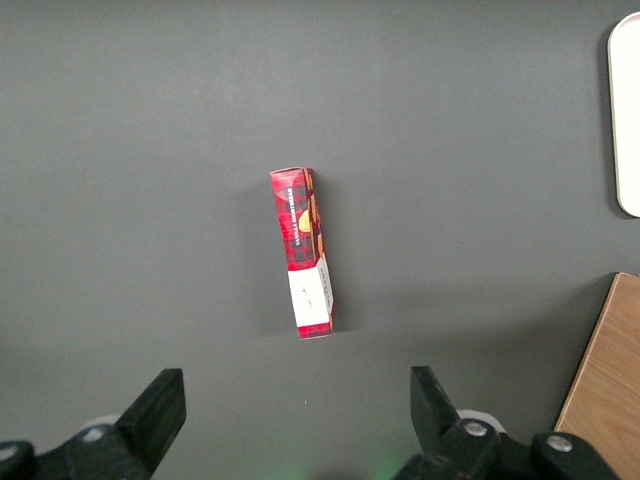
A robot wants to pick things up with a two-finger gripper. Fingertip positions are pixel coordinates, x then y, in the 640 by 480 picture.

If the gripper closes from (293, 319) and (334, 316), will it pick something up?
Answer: No

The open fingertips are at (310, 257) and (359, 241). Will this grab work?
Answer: No

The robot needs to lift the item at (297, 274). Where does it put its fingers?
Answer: [[281, 255], [324, 249]]

